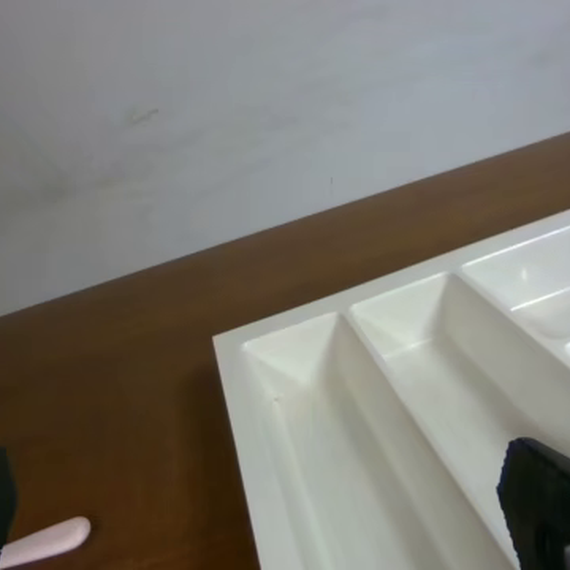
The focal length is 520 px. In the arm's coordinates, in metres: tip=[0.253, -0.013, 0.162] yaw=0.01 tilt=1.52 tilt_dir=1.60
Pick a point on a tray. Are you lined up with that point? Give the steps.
Tray: pixel (466, 355)
Where the gripper would land if lowered straight down: below the picture
Gap right in the picture ≈ 0.098 m
Gap up in the picture ≈ 0.222 m
Picture right, in the arm's axes = (cos(yaw), sin(yaw)) = (cos(0.01), sin(0.01)) = (1.000, 0.010)
Picture up, in the arm's axes = (-sin(yaw), cos(yaw)) = (-0.010, 1.000)
Move = gap right × picture right + gap up × picture up = 0.098 × (1.000, 0.010) + 0.222 × (-0.010, 1.000) = (0.096, 0.223) m
Target = tip + move = (0.253, -0.013) + (0.096, 0.223) = (0.349, 0.210) m
Distance to move = √(0.096² + 0.223²) = 0.243 m
Lined up (within 0.02 m)? 0.243 ≥ 0.02, so no
